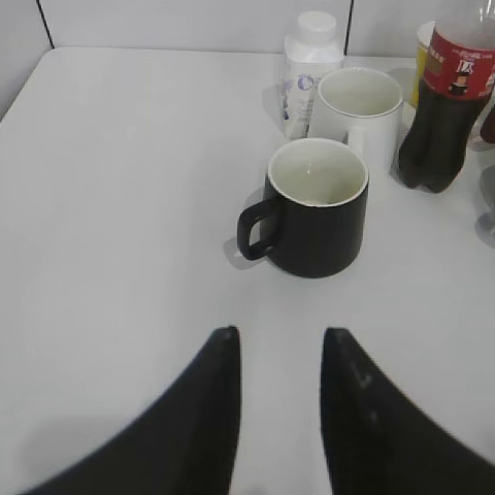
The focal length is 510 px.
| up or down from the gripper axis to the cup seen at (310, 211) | Down. |
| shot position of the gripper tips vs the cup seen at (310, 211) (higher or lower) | Lower. |
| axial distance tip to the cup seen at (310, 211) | 25.0 centimetres. |
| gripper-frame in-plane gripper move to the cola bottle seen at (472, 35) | 15.1 centimetres to the right, then 7.4 centimetres up. |
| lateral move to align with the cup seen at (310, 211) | 2.6 centimetres to the right. |
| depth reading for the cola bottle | 39.0 centimetres. |
